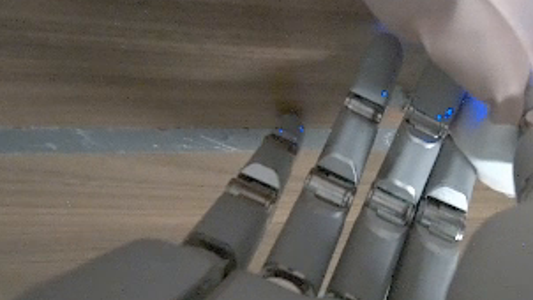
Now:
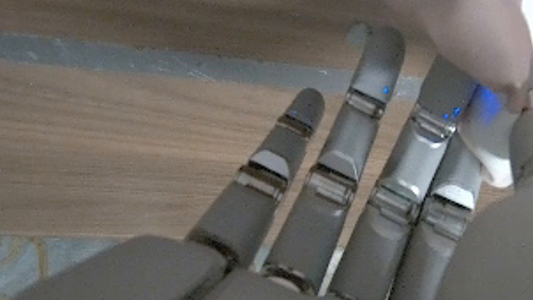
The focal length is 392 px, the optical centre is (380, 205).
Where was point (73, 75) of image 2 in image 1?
[94, 159]
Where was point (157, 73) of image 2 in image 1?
[181, 150]
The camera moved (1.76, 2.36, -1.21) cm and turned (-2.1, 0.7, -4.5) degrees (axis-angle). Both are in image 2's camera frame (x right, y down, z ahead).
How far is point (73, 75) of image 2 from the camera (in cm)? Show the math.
In image 1: (94, 159)
Lens distortion: small, but non-square pixels can throw off triangulation
Depth by eye ≈ 20.3 cm
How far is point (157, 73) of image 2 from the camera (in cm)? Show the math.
In image 1: (181, 150)
Lens distortion: small, but non-square pixels can throw off triangulation
Depth by eye ≈ 20.5 cm
